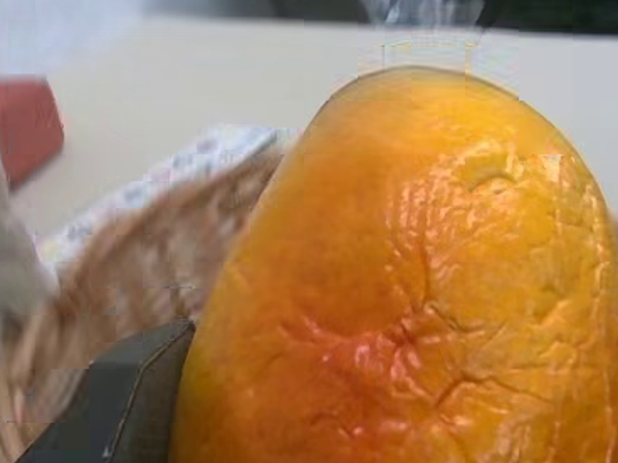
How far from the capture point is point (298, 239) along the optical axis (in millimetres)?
75

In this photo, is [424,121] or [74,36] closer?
[424,121]

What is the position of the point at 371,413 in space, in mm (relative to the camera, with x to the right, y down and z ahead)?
(6, 18, 64)

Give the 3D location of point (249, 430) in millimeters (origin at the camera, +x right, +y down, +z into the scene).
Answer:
(-6, 21, 67)

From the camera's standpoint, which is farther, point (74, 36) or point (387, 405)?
point (74, 36)

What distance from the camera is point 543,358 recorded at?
2.65 inches

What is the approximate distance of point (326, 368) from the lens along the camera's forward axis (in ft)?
0.219

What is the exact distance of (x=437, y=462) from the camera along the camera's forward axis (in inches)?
2.40

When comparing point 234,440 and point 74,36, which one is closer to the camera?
point 234,440

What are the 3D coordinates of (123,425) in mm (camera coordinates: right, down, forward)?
(-18, 19, 64)

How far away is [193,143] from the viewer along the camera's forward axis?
1.668 ft

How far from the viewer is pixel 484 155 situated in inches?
3.05

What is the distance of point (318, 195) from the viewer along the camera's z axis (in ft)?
0.254

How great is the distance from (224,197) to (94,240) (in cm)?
5.8

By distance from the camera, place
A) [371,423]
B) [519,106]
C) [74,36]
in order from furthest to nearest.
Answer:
[74,36] > [519,106] > [371,423]

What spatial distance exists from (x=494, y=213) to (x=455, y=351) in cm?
1.7

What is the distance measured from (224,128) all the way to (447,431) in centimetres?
48.6

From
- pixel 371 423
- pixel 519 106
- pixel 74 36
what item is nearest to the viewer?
pixel 371 423

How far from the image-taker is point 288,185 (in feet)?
0.273

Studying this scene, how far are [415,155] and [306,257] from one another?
17 millimetres

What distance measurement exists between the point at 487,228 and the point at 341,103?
0.100 ft

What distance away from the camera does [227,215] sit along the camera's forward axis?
10.61 inches

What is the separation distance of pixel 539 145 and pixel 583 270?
0.017 meters
